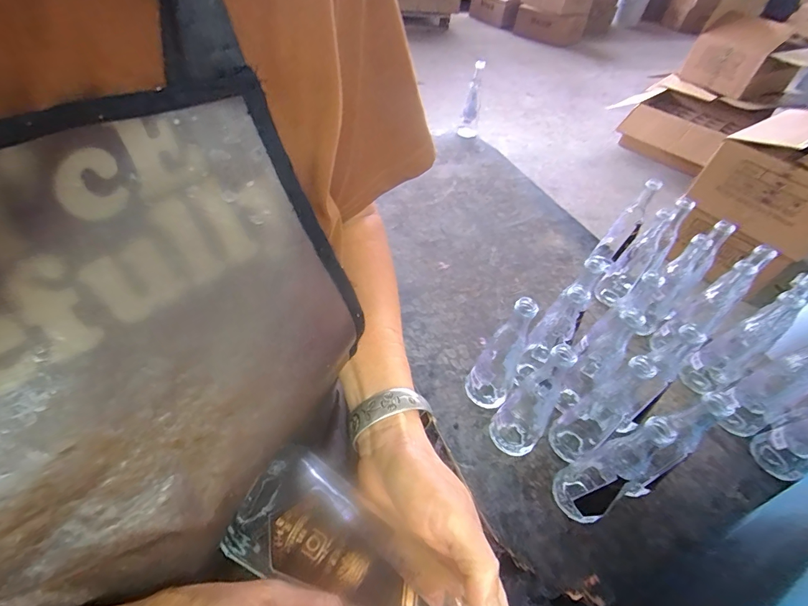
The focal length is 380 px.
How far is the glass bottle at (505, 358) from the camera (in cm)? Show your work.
Opposite edges: (527, 297), (477, 406)
Actual size ≈ 17.4 cm
Size in the image = √((527 − 477)² + (406 − 297)²) = 120 px
Depth = focal length × actual size ÷ size in the image = 380 × 17.4 ÷ 120 = 55.1 cm
